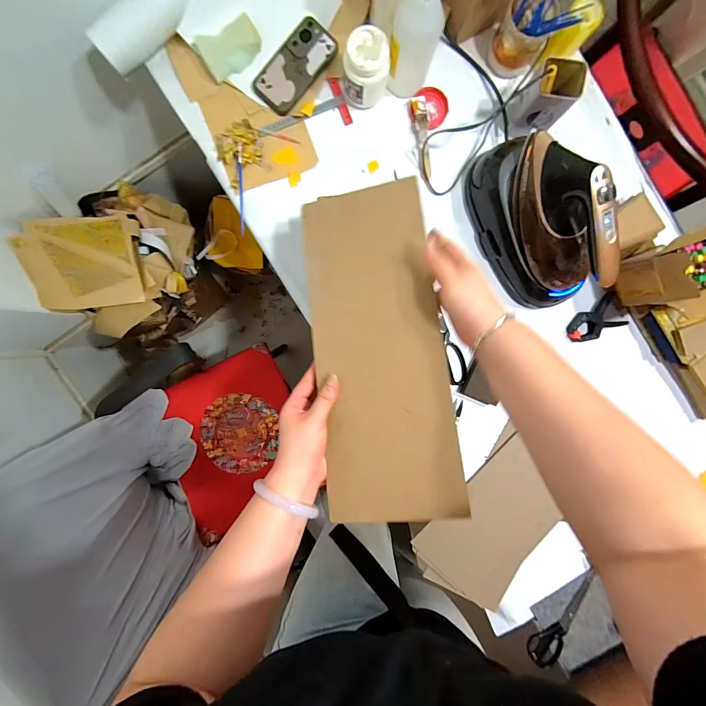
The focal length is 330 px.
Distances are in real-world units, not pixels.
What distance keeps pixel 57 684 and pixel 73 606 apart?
0.371 ft

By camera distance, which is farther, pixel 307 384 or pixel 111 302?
pixel 111 302

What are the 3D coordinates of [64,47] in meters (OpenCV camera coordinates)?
(-0.607, -0.644, 0.704)

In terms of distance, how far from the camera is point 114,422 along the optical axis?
2.610ft

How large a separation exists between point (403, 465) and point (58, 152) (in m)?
1.02

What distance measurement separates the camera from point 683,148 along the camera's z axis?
62.9 centimetres

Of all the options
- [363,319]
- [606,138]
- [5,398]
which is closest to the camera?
[363,319]

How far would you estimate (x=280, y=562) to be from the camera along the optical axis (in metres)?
0.37

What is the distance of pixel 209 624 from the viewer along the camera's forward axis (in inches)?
12.64

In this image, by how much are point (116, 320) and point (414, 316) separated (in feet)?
2.77

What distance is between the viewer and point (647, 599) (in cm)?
23.3

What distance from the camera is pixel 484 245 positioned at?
2.051ft

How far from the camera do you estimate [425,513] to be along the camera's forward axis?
393 mm

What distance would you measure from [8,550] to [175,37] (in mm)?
944

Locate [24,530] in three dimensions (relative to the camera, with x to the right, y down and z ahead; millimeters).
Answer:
(-603, 326, 614)

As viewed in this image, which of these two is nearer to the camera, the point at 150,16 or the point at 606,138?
the point at 150,16

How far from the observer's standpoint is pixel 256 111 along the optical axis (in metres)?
0.61

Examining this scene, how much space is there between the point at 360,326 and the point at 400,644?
1.049 feet

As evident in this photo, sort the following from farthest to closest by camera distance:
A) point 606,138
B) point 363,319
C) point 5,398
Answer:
point 5,398 > point 606,138 > point 363,319

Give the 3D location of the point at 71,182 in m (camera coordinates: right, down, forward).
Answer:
(-0.698, -0.424, 0.830)

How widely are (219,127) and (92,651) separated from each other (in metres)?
0.99

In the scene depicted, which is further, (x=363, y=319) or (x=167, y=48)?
(x=167, y=48)

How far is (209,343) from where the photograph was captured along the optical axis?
134.1 cm
